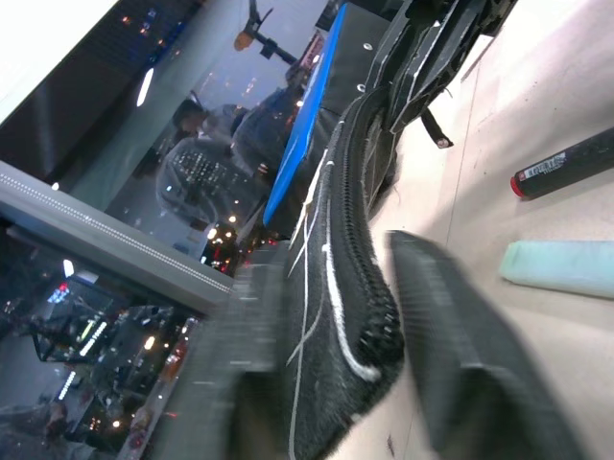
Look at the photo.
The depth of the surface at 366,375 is 0.061 m.
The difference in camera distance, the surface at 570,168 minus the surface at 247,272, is 0.135 m.
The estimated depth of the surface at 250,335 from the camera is 0.064 m.
